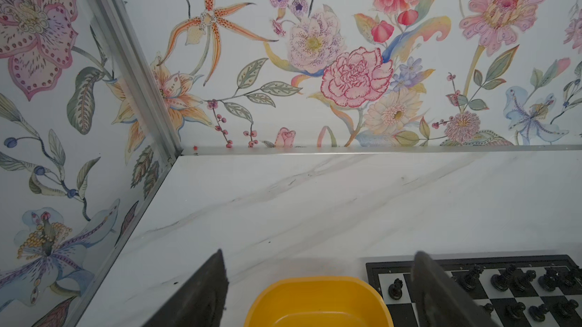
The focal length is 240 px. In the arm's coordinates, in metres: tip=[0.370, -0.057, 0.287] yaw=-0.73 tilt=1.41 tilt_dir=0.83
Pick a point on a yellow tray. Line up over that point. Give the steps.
Yellow tray: at (331, 309)
Going straight down, the gripper lands: below the picture
Gap right in the picture ≈ 0.022 m
Gap up in the picture ≈ 0.080 m
Picture right, in the arm's axes = (cos(yaw), sin(yaw)) = (cos(-0.73), sin(-0.73)) = (0.745, -0.667)
Picture up, in the arm's axes = (-sin(yaw), cos(yaw)) = (0.667, 0.745)
Move = gap right × picture right + gap up × picture up = 0.022 × (0.745, -0.667) + 0.080 × (0.667, 0.745) = (0.070, 0.045) m
Goal = tip + move = (0.370, -0.057) + (0.070, 0.045) = (0.440, -0.012) m
Length of the move = √(0.070² + 0.045²) = 0.083 m
Lined up before moving (within 0.02 m)? 0.083 ≥ 0.02, so no
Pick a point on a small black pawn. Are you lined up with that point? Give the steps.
Small black pawn: at (394, 289)
Going straight down, the gripper lands: below the picture
Gap right in the picture ≈ 0.106 m
Gap up in the picture ≈ 0.094 m
Picture right, in the arm's axes = (cos(yaw), sin(yaw)) = (cos(-0.73), sin(-0.73)) = (0.745, -0.667)
Picture up, in the arm's axes = (-sin(yaw), cos(yaw)) = (0.667, 0.745)
Move = gap right × picture right + gap up × picture up = 0.106 × (0.745, -0.667) + 0.094 × (0.667, 0.745) = (0.142, -0.001) m
Goal = tip + move = (0.370, -0.057) + (0.142, -0.001) = (0.512, -0.058) m
Length of the move = √(0.142² + (-0.001)²) = 0.142 m
Lined up (within 0.02 m)? 0.142 ≥ 0.02, so no
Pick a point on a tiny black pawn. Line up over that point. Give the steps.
Tiny black pawn: at (521, 280)
Going straight down, the gripper lands: below the picture
Gap right in the picture ≈ 0.285 m
Gap up in the picture ≈ 0.102 m
Picture right, in the arm's axes = (cos(yaw), sin(yaw)) = (cos(-0.73), sin(-0.73)) = (0.745, -0.667)
Picture up, in the arm's axes = (-sin(yaw), cos(yaw)) = (0.667, 0.745)
Move = gap right × picture right + gap up × picture up = 0.285 × (0.745, -0.667) + 0.102 × (0.667, 0.745) = (0.280, -0.114) m
Goal = tip + move = (0.370, -0.057) + (0.280, -0.114) = (0.650, -0.171) m
Length of the move = √(0.280² + (-0.114)²) = 0.302 m
Lined up before moving (within 0.02 m)? 0.302 ≥ 0.02, so no
